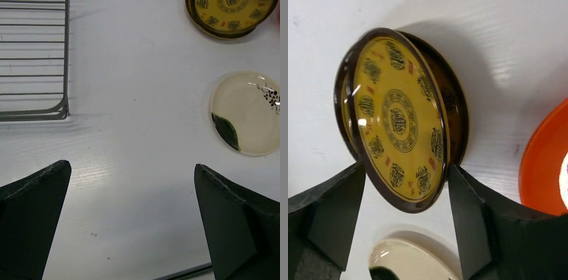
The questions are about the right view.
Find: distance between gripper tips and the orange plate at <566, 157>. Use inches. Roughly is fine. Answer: The gap is 4 inches.
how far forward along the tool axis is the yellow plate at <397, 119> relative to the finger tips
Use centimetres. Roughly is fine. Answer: That'd be 6 centimetres.
